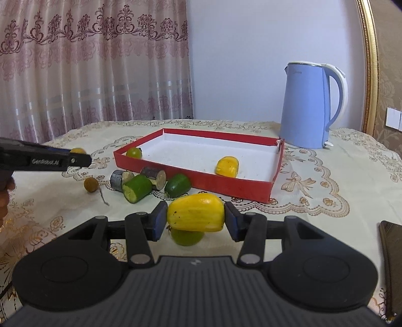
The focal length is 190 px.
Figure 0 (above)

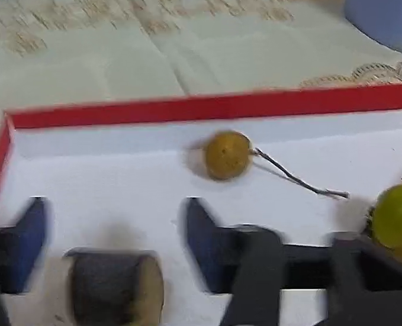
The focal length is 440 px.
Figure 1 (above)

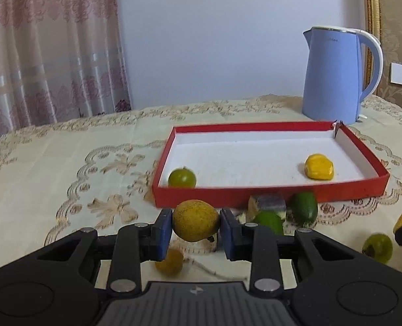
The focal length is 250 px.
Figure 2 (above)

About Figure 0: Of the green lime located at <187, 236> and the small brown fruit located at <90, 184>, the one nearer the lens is the green lime.
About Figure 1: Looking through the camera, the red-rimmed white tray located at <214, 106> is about 25.0 cm away.
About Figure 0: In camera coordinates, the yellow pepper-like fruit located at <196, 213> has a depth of 12.7 cm.
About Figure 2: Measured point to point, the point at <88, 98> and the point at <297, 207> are 116.3 cm apart.
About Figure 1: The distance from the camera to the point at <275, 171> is 25.3 cm.
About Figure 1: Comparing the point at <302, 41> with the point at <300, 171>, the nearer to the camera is the point at <300, 171>.
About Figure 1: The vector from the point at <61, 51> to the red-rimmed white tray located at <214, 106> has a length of 16.2 cm.
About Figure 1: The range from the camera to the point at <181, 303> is 19.4 cm.
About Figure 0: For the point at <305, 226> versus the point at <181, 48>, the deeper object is the point at <181, 48>.
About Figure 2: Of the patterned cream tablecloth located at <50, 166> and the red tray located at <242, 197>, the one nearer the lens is the red tray.
